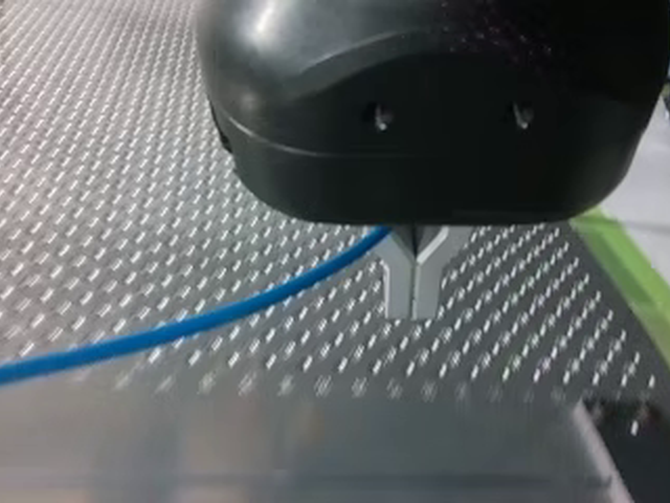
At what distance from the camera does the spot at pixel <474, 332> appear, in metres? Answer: 0.396 m.
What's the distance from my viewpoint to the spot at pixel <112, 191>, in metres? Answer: 0.444 m.
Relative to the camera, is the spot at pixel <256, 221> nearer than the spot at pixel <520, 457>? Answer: Nope.
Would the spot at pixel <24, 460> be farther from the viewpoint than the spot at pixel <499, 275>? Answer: Nope.
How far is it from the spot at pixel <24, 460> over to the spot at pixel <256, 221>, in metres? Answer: 0.220 m.
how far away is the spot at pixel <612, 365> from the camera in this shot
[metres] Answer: 0.395 m.
